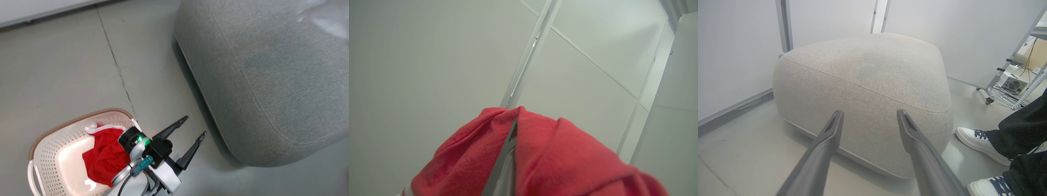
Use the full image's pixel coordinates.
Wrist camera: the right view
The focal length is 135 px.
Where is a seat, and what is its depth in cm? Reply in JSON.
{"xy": [867, 68], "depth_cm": 35.8}
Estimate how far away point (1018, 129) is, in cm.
51.2
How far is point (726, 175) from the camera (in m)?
0.389
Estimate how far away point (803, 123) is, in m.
0.435
